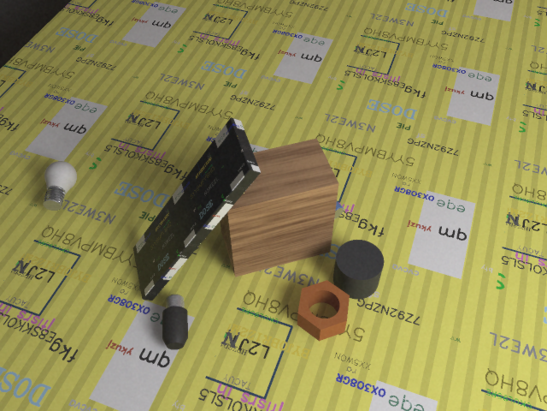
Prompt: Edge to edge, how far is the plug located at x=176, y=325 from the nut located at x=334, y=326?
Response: 9 centimeters

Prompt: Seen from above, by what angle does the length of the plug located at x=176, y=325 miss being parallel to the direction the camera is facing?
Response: 6 degrees

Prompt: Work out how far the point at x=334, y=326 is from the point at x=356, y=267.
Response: 5 centimeters

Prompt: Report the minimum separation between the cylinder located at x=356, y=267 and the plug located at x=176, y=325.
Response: 12 centimeters

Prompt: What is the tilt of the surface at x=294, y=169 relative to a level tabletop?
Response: 0 degrees

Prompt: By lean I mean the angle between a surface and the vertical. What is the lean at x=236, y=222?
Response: 0 degrees

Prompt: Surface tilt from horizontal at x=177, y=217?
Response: 53 degrees

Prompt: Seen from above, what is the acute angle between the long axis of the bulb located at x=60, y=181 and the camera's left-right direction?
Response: 90 degrees

